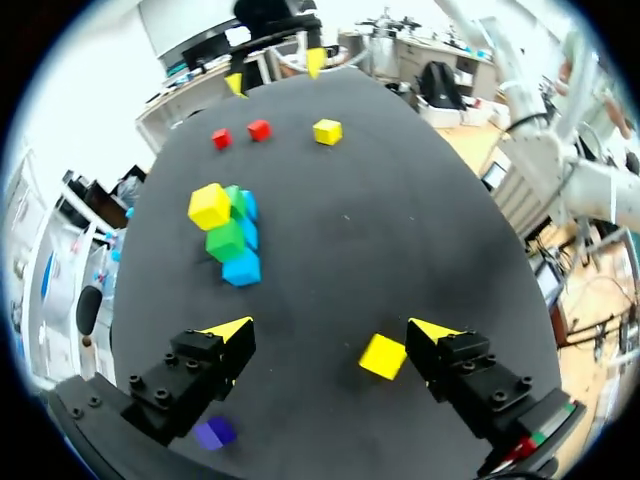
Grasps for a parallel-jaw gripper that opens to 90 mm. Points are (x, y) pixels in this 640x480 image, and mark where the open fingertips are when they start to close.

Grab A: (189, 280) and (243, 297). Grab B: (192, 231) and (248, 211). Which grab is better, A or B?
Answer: B

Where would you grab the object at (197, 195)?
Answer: [[203, 254], [230, 183]]

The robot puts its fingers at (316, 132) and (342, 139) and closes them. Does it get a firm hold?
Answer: Yes

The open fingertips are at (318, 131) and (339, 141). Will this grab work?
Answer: Yes

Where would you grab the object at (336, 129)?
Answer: [[311, 134], [341, 142]]

